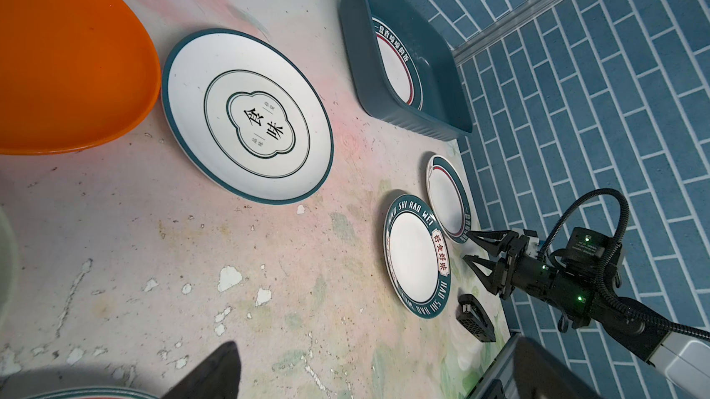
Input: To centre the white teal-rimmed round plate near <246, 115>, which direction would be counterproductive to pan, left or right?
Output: right
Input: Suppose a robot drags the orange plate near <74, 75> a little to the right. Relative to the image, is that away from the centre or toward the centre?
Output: toward the centre
